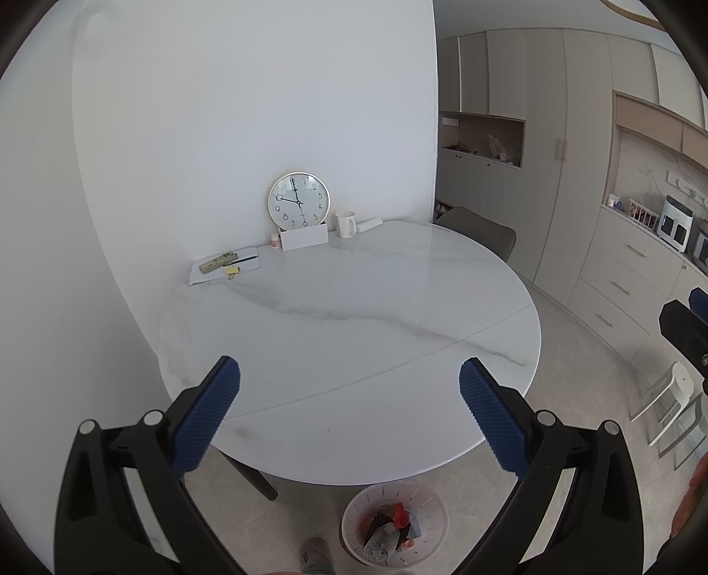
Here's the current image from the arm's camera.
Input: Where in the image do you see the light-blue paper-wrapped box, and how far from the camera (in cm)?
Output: no light-blue paper-wrapped box visible
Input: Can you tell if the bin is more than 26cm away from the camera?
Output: yep
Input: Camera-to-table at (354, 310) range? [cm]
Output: 78
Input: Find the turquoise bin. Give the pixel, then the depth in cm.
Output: turquoise bin not found
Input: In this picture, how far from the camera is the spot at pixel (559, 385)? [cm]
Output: 122
